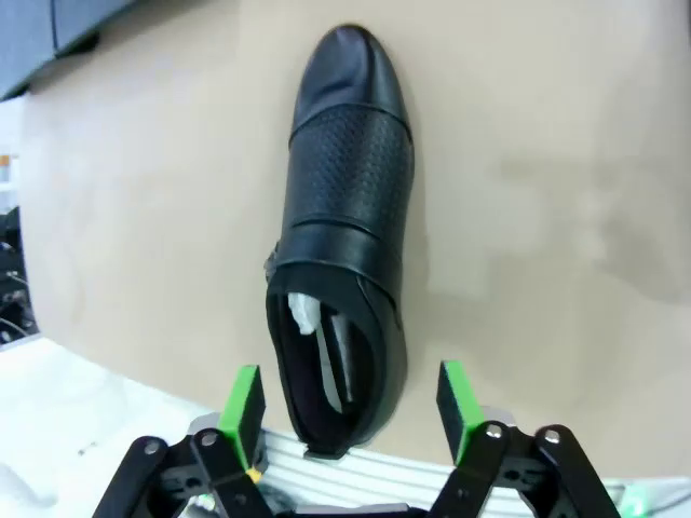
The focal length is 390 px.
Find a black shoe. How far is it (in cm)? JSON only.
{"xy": [346, 216], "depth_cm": 20.3}
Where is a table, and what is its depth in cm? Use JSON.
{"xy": [561, 216], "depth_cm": 22.4}
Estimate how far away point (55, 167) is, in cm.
41.3
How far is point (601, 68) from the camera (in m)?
0.191
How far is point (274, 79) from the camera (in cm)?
27.6
